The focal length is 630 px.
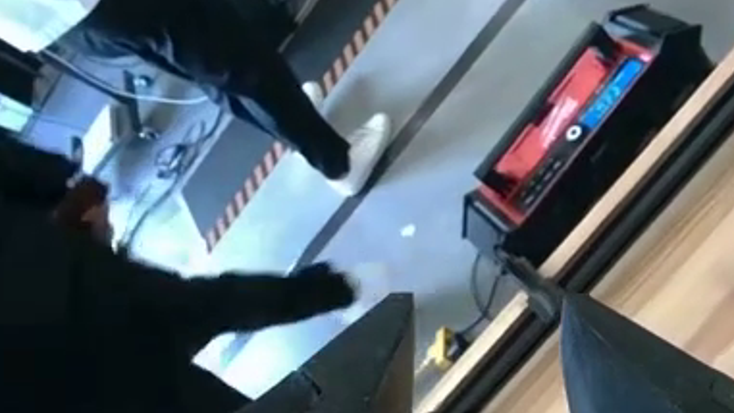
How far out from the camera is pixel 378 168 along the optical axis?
2.11 m

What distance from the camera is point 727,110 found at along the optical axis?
400mm

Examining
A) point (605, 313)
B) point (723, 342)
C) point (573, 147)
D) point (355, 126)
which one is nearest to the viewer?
point (605, 313)

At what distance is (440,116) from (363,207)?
392 millimetres

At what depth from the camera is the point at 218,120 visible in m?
3.10

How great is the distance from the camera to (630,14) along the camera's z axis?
1078mm

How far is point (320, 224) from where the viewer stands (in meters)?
2.22

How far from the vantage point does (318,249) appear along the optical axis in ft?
7.08

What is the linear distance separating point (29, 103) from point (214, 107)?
1.27 m

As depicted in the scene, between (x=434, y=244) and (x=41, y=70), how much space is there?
3.00m

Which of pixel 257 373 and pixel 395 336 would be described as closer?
pixel 395 336

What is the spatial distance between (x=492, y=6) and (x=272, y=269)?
3.913ft

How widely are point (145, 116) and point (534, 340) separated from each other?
3.68m

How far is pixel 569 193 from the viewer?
1.07 meters

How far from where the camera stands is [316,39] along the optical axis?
108.23 inches

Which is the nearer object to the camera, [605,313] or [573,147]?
[605,313]

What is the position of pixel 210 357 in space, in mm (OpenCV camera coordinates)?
(-565, 556, 2361)

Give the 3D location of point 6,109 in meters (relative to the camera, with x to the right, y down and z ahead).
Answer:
(-1.992, -0.541, 3.715)

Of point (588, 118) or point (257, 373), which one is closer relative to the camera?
point (588, 118)

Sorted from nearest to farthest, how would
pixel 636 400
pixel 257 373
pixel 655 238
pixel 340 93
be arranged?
1. pixel 636 400
2. pixel 655 238
3. pixel 257 373
4. pixel 340 93

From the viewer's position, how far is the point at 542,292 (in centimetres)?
42.9

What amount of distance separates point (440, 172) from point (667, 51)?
3.074 feet

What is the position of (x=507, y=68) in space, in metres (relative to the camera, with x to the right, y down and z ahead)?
(0.427, -0.416, 1.854)
